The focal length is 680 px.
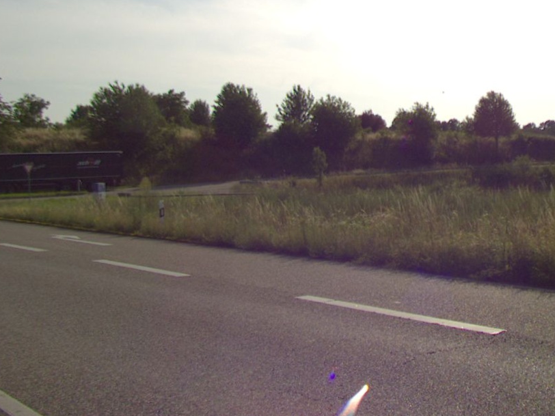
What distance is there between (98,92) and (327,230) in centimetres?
7347

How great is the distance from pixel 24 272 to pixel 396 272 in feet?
20.6

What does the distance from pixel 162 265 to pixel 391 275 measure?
14.6 feet

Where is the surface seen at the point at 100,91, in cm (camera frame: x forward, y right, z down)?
(8356, -2029, -1336)

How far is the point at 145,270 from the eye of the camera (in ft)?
39.8

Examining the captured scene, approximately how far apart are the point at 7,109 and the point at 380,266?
72.9m

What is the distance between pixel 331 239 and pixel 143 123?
7154cm

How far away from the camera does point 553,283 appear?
944 centimetres

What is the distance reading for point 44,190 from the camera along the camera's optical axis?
71.5 m

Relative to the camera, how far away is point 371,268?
481 inches

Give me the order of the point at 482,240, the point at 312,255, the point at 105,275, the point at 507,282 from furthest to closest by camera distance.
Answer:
the point at 312,255
the point at 105,275
the point at 482,240
the point at 507,282

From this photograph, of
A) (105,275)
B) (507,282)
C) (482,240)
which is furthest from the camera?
(105,275)

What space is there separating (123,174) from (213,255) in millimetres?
61862

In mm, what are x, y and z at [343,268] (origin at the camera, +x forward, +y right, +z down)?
(12141, 1198, 1051)

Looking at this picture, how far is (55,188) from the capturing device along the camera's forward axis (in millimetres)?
72590

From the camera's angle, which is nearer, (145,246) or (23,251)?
(23,251)

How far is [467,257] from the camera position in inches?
427

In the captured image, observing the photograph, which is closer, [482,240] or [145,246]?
[482,240]

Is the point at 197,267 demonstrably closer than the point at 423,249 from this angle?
No

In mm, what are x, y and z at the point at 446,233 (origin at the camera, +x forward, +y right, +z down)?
(11946, 3042, 458)

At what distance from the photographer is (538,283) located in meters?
9.60

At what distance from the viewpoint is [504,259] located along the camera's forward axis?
10324 mm

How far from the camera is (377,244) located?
13.3 metres
